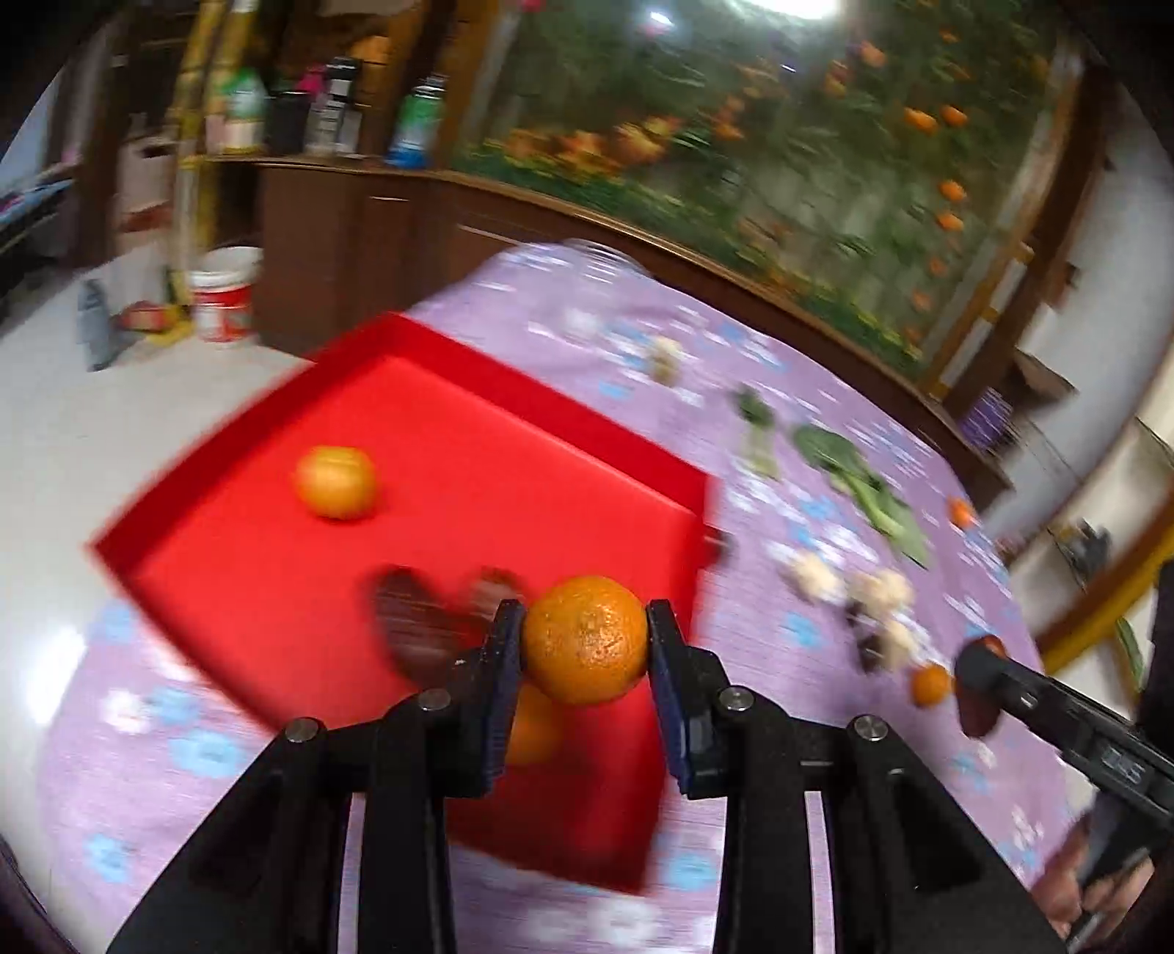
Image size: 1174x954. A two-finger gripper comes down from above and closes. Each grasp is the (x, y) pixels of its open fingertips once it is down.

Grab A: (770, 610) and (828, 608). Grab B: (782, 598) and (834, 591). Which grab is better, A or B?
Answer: B

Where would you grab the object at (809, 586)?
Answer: [[790, 558], [821, 613]]

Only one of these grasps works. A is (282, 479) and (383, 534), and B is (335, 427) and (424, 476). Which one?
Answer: A

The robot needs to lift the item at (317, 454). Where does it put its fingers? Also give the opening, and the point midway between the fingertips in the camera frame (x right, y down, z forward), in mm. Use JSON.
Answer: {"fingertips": [[271, 511], [402, 493]], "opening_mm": 64, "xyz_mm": [-112, 3, 182]}

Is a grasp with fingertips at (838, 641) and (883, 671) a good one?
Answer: Yes

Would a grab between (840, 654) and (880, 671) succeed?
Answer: Yes

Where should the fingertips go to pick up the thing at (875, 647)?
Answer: [[847, 632], [876, 685]]

